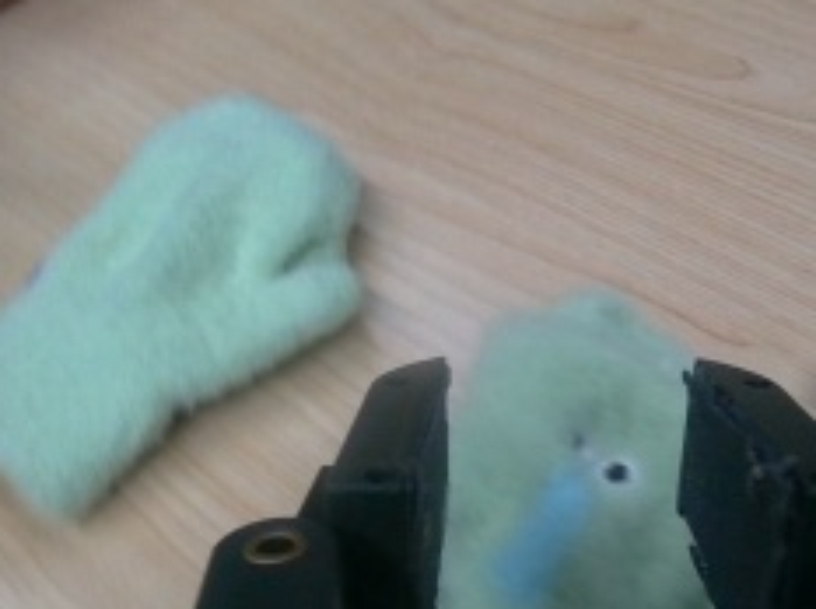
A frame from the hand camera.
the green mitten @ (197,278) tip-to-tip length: 10.7 cm
